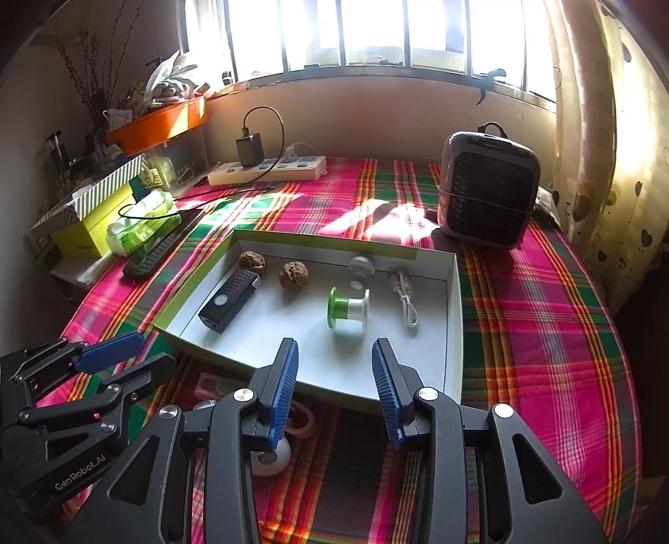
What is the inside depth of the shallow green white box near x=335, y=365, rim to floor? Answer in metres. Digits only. 0.03
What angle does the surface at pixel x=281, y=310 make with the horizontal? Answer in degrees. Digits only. 1
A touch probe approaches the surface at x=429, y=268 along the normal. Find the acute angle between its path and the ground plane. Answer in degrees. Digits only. 3
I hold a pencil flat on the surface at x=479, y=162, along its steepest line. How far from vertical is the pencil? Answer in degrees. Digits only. 6
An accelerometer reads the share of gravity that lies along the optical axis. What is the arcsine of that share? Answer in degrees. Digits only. 43
